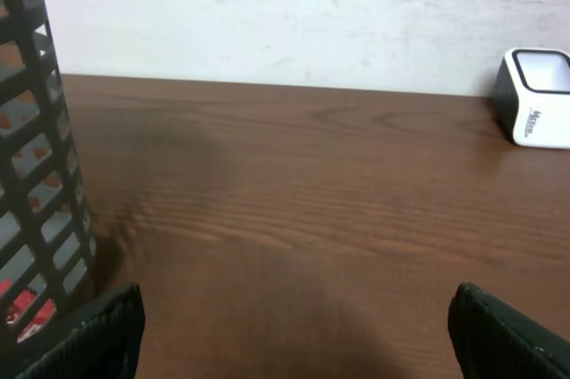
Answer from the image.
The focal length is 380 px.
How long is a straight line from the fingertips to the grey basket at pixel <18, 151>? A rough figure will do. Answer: Estimated at 18 centimetres.
